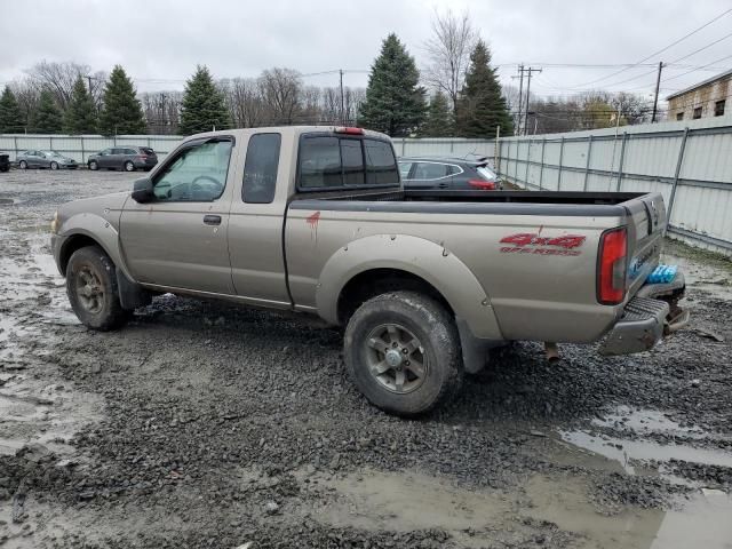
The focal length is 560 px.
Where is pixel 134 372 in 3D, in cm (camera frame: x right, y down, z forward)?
(-196, 83, 472)

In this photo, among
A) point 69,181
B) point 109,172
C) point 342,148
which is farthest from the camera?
point 109,172

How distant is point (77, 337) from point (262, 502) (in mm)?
3511

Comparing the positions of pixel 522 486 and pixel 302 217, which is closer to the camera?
pixel 522 486

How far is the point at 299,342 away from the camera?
534cm

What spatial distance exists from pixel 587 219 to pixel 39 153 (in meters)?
41.9

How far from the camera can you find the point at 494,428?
3787 mm

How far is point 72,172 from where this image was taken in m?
35.7

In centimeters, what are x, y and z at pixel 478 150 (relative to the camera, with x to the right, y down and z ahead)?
(631, -695, 3131)

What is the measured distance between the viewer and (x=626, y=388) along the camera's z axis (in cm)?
438

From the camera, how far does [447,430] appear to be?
12.2 feet

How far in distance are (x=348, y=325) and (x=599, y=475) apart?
185cm

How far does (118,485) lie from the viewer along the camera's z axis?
3094mm

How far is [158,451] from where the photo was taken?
344 centimetres

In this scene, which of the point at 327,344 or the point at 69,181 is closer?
the point at 327,344

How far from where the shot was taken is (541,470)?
329 cm

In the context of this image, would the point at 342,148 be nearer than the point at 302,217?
No

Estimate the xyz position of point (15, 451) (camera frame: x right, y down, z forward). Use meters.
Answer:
(-2.19, 1.11, 3.50)

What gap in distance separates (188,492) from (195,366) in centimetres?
191

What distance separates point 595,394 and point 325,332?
8.38ft

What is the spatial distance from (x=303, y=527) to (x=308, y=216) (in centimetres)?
214

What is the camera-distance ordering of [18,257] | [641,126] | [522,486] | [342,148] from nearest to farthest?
[522,486]
[342,148]
[18,257]
[641,126]

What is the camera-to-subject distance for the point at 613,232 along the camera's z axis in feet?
9.93
